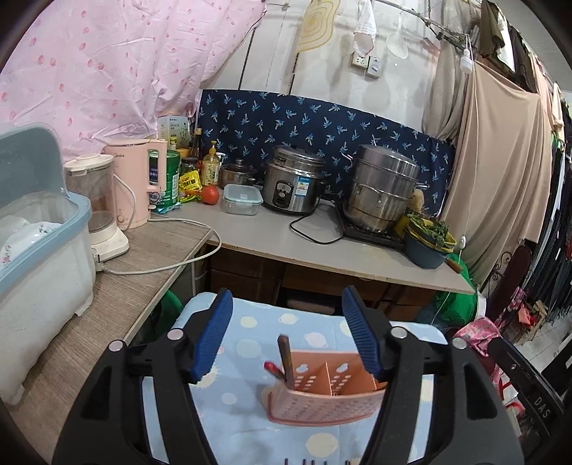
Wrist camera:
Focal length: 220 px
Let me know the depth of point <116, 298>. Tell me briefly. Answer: 31 cm or so.
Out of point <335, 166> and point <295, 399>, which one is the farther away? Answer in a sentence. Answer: Point <335, 166> is the more distant one.
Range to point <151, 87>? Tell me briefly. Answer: Around 59 cm.
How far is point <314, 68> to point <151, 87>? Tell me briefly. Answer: 83 cm or so.
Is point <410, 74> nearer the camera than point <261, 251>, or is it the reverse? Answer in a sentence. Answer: Point <261, 251> is closer to the camera.
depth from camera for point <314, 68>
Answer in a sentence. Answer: The depth is 95 cm.
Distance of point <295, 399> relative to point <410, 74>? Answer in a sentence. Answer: That's roughly 150 cm.
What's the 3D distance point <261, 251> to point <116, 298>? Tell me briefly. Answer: Around 41 cm, point to point.
